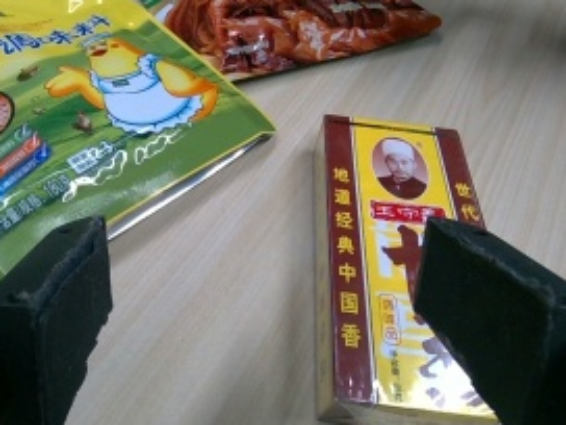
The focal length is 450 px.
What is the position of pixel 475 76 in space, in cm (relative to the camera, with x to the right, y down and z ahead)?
(10.9, -7.8, 27.4)

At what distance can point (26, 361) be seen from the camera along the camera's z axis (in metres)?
0.062

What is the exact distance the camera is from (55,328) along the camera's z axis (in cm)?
6.6

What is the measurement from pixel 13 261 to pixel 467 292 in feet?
0.453

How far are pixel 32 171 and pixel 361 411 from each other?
0.456ft

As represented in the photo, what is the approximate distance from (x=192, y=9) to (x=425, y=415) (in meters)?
0.236

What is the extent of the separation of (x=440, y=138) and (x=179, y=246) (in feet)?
0.384

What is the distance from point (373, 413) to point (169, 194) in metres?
0.113

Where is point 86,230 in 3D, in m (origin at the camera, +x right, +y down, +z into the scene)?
(-0.040, 0.004, 0.087)

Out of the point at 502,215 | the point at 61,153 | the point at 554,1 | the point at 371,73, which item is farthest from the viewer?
the point at 554,1

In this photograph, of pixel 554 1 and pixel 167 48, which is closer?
pixel 167 48

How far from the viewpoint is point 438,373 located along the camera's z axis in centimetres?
13.6

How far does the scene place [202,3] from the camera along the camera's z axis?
26.2cm

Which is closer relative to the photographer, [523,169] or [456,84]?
[523,169]

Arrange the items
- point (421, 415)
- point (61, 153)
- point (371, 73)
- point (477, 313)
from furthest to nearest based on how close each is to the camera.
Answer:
point (371, 73), point (61, 153), point (421, 415), point (477, 313)

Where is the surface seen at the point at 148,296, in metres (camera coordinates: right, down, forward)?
(-0.049, 0.031, 0.161)

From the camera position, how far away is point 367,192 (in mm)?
174

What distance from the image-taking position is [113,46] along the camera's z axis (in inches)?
8.29

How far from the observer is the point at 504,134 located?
0.810 feet

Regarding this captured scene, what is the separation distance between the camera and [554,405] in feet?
0.237

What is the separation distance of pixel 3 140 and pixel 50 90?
0.032 m

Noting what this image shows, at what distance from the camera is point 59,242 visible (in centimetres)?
8.0

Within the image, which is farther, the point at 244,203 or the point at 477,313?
the point at 244,203
